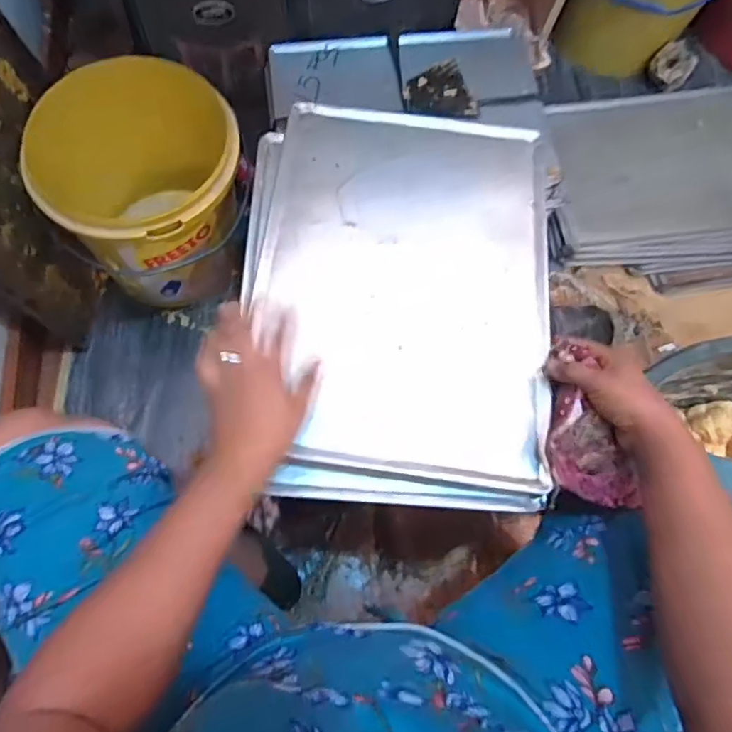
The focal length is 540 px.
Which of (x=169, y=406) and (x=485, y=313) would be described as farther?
(x=169, y=406)

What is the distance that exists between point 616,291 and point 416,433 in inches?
23.23

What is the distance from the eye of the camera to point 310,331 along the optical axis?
1.981ft

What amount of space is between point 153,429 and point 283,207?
450mm

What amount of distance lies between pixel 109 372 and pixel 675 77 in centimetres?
122.0

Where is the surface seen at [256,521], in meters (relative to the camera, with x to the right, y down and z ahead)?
(-0.175, 0.241, 0.860)

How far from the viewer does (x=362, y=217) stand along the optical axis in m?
0.63

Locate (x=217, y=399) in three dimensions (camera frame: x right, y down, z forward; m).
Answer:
(-0.130, 0.028, 0.464)

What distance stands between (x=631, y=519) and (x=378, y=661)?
0.31m

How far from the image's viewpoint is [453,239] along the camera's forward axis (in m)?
0.64

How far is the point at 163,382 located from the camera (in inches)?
35.31

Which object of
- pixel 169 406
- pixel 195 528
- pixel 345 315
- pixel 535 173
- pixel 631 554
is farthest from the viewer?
pixel 169 406

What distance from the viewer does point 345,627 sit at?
0.42 meters

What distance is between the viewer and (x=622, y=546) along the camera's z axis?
0.55 metres

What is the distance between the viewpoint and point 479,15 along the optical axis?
113.0 centimetres

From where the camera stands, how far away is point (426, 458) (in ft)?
1.92

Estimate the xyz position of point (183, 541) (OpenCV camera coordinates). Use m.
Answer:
(-0.133, 0.125, 0.392)

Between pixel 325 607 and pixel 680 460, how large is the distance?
54.1 cm

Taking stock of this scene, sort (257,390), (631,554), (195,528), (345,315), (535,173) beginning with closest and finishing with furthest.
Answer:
(195,528) < (257,390) < (631,554) < (345,315) < (535,173)

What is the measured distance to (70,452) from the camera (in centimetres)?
48.6

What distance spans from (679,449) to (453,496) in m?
0.20

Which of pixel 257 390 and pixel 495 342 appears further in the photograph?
pixel 495 342

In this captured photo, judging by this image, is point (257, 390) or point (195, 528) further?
point (257, 390)
